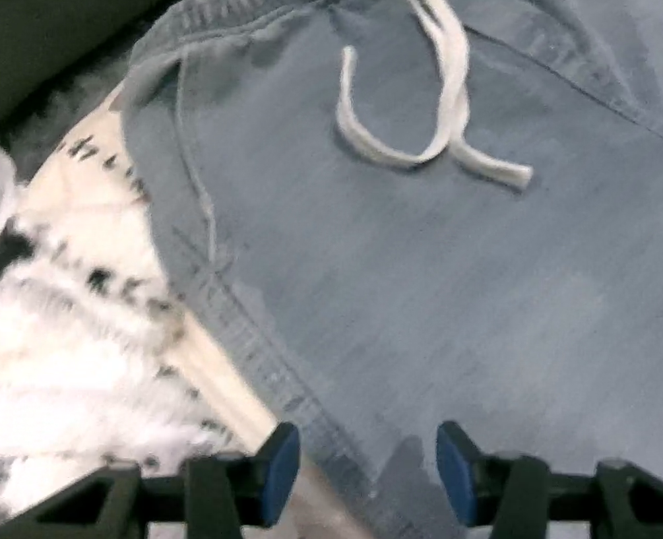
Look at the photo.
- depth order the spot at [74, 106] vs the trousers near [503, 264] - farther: the spot at [74, 106]
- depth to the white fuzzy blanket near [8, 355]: 16.4 cm
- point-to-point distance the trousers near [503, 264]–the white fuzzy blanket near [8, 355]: 22.6 cm
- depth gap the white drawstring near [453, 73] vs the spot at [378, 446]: 3.8 cm
